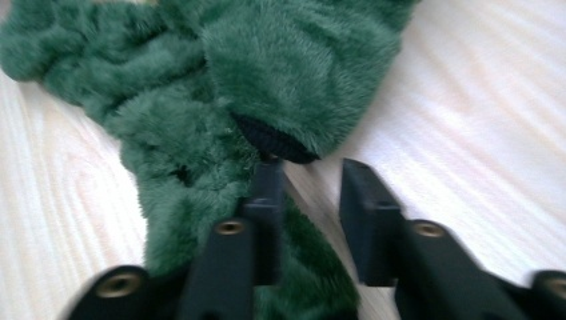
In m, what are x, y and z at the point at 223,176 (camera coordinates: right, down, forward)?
(-0.020, 0.006, 0.099)

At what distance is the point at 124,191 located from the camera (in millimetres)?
137

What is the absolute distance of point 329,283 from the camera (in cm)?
8.6

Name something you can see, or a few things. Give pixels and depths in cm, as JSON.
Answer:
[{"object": "dark cuff", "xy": [274, 143], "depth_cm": 9.8}]

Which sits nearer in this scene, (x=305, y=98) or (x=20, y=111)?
(x=305, y=98)

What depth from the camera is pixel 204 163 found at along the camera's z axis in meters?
0.103

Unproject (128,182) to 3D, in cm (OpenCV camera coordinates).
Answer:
(-7.3, 1.1, 13.8)

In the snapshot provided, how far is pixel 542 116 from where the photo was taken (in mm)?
122

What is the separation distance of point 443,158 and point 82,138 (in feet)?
0.576

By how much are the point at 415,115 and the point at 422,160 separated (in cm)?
2.2

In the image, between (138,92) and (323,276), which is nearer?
(323,276)

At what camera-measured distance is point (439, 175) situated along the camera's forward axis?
0.393ft

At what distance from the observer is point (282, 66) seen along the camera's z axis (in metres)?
0.096

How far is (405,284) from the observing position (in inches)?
2.57

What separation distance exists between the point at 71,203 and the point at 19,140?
2.16 inches

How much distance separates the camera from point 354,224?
0.263 feet

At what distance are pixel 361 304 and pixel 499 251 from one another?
0.061 m

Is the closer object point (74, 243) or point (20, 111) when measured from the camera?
point (74, 243)
